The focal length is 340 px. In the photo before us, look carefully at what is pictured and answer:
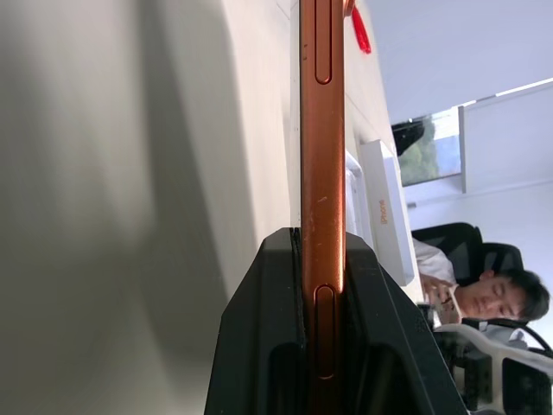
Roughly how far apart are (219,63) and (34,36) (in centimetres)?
9.3

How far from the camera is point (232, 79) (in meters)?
0.175

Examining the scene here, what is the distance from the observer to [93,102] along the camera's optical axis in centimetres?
9.9

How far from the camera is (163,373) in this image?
10.0 centimetres

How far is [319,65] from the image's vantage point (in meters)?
0.072

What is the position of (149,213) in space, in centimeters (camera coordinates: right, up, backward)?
(-4.2, -0.1, -11.0)

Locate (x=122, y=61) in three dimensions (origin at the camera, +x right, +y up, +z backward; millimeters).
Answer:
(-52, 49, -111)

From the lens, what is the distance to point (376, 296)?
0.064m

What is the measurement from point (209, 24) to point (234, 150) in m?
0.064

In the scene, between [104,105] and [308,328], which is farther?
[104,105]

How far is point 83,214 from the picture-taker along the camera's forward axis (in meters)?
0.091

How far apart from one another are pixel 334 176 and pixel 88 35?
8.9 centimetres

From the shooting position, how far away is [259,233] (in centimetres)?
17.1

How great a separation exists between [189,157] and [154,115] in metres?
0.021

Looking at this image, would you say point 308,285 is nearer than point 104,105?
Yes

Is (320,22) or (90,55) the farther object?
(90,55)

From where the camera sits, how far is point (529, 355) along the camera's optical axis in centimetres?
22.8

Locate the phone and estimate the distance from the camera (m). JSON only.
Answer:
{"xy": [320, 130], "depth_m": 0.071}

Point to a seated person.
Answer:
[484,297]
